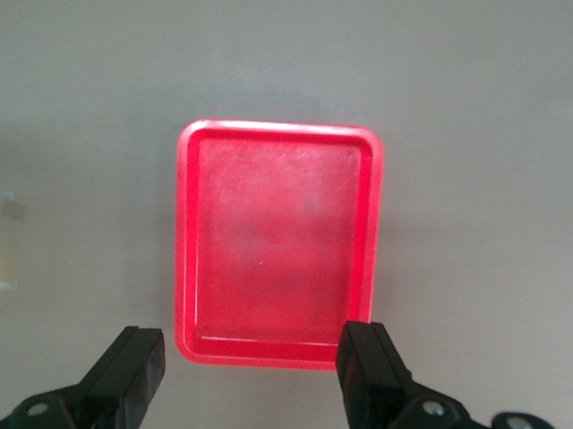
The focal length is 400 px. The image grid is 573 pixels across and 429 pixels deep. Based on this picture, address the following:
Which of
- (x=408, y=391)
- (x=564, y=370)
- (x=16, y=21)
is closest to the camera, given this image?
(x=408, y=391)

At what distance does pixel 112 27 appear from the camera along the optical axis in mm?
515

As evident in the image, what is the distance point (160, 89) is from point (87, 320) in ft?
1.14

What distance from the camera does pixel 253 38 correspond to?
0.52 meters

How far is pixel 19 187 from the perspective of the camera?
1.796 ft

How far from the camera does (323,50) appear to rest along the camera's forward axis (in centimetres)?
51.8

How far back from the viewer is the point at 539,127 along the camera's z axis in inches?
20.94

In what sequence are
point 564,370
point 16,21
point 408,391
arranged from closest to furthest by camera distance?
point 408,391 < point 16,21 < point 564,370

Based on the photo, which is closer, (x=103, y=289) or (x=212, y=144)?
(x=212, y=144)

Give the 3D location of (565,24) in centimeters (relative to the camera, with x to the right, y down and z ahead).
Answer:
(36.0, -24.6, 51.2)

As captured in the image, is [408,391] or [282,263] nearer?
[408,391]

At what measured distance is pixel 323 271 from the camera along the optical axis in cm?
55.9

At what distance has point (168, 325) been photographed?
0.58 meters

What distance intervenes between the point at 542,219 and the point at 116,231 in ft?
1.94

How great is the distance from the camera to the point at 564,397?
59.0 centimetres

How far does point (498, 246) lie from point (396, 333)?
186 mm

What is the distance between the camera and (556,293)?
0.57m

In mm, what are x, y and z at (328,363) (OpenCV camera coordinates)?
(58, 205, 553)

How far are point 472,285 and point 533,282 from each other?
0.09 m

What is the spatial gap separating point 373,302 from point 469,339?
0.492 ft

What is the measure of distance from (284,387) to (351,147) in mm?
359

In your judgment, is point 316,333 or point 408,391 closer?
point 408,391

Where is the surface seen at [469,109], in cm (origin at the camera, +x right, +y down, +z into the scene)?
(24.2, -13.9, 52.9)
